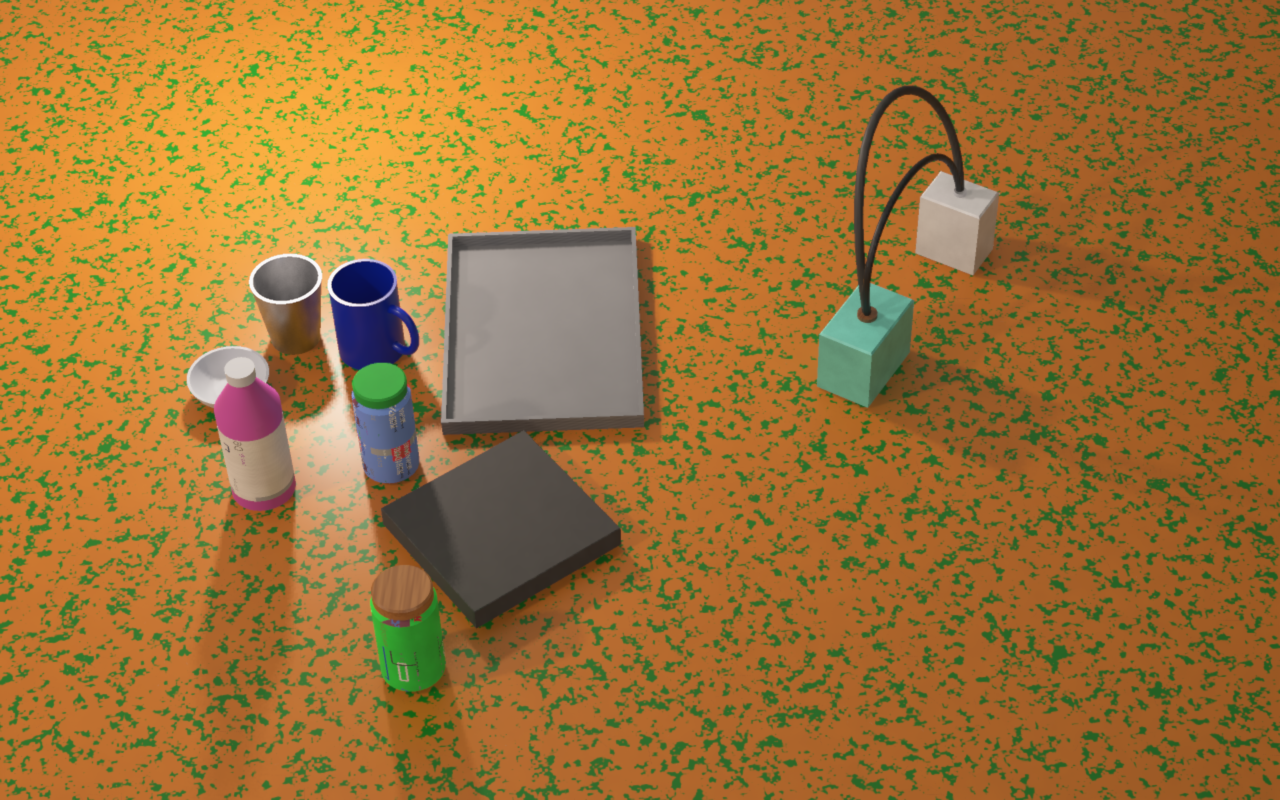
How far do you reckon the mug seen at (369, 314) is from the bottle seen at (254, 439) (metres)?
0.23
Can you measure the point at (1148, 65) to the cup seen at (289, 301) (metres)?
1.14
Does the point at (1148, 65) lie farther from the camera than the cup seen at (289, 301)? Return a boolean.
true
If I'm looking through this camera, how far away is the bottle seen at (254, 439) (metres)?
2.38
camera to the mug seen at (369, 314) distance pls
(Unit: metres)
2.53
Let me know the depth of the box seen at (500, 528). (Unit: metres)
2.39
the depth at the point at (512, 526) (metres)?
2.40
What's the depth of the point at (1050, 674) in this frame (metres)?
2.28
